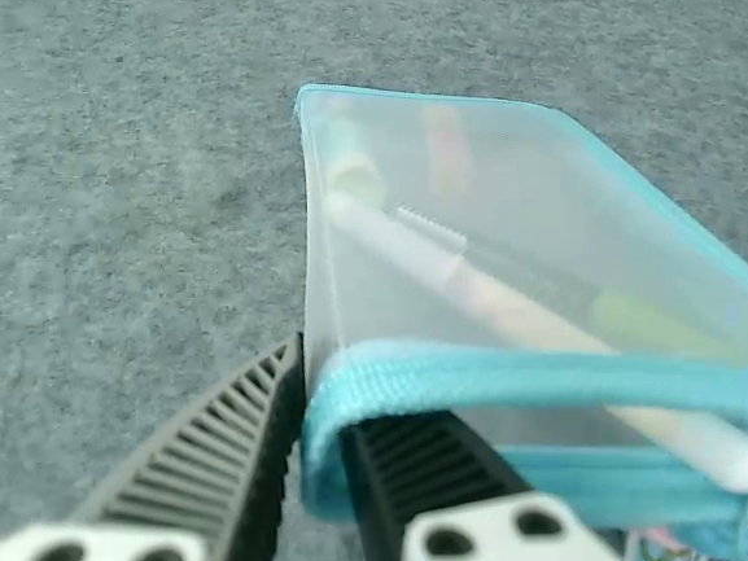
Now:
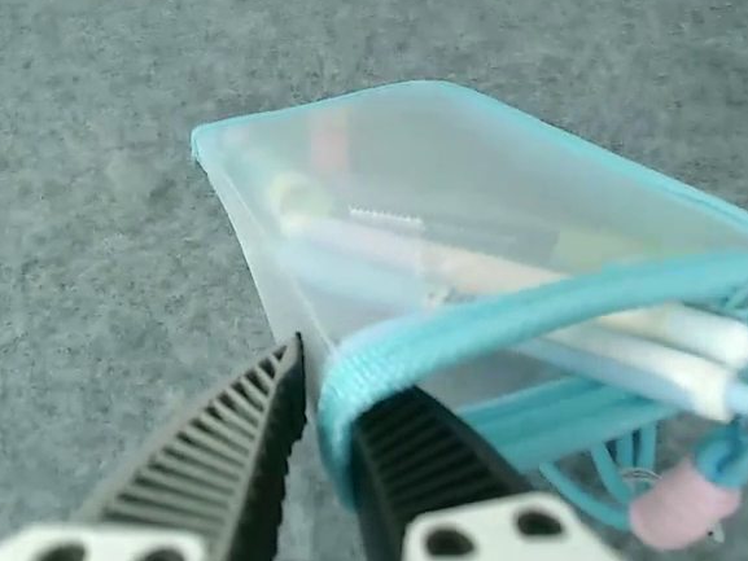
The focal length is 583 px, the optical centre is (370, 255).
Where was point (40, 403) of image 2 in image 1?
[55, 397]
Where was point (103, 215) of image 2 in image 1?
[165, 210]
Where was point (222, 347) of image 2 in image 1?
hidden
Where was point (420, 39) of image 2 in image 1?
[523, 96]
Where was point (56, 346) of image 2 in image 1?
[87, 337]
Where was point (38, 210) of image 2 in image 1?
[99, 193]
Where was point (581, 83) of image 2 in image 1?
[692, 164]
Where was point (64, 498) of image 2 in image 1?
[55, 512]
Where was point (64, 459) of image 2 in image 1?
[66, 465]
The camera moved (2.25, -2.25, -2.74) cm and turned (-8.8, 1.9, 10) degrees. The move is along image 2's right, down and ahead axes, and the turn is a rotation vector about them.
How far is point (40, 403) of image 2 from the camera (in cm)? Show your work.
In image 1: (55, 397)
Lens distortion: small
With the camera's turn undone = (55, 397) rotated by (8.8, -1.9, -10) degrees = (62, 360)
Shift in y = 360 - 403 = -43 px
Pixels from centre = 360 - 255 = 105 px
Depth = (focal length * move down - pixels from centre * move ahead) / shift = (583 * (-2.25) - 105 * (-2.74)) / (-43) = (-1311.75 - (-287.7)) / (-43) = -1024.05 / (-43) = 23.8 cm
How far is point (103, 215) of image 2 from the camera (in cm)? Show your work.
In image 1: (165, 210)
Lens distortion: small
With the camera's turn undone = (165, 210) rotated by (8.8, -1.9, -10) degrees = (126, 157)
Shift in y = 157 - 215 = -58 px
Pixels from centre = 157 - 255 = -98 px
Depth = (focal length * move down - pixels from centre * move ahead) / shift = (583 * (-2.25) - (-98) * (-2.74)) / (-58) = (-1311.75 - 268.52) / (-58) = -1580.27 / (-58) = 27.2 cm
